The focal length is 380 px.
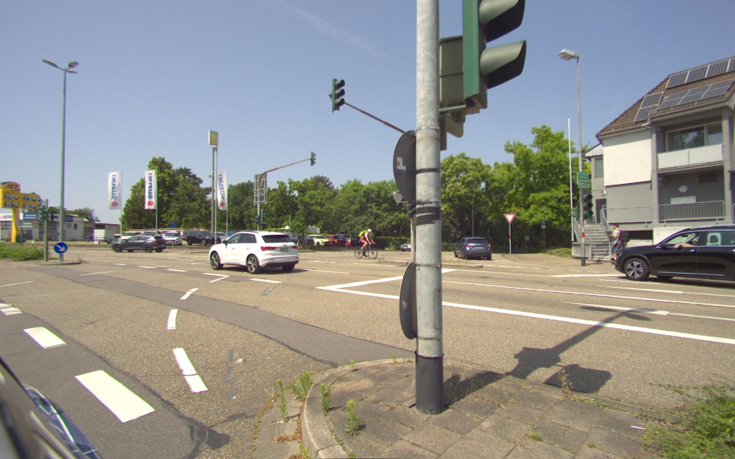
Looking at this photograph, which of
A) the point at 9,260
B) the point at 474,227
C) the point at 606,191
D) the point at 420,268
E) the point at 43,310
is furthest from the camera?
the point at 474,227

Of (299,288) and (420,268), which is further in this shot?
(420,268)

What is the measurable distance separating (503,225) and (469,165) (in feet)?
51.6

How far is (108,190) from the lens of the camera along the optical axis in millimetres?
40647

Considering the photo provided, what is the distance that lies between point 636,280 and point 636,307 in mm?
5341

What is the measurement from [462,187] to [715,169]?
40204mm

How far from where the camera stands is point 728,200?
65.2 feet

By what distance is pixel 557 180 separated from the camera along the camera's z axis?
32706mm

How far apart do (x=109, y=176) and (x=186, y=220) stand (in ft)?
89.5

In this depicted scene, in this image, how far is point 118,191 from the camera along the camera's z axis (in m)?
41.1

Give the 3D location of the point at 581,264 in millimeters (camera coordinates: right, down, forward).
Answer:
(10861, 1767, 18869)

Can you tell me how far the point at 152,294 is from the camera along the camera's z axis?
9523 mm

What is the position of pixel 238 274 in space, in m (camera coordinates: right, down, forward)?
(-4.56, 1.68, 14.15)

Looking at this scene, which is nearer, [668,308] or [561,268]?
[668,308]

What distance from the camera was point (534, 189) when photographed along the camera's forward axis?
3368cm

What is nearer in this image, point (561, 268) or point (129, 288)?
point (129, 288)

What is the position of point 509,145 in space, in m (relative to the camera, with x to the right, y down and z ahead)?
(13.86, -7.54, 35.75)

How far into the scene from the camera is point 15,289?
1076cm

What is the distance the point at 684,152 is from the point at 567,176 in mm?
12273

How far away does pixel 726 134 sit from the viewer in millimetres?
19075

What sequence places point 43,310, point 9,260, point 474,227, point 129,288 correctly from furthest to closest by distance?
point 474,227 → point 9,260 → point 129,288 → point 43,310

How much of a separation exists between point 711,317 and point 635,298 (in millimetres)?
1904

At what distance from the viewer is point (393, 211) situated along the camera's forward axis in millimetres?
50804
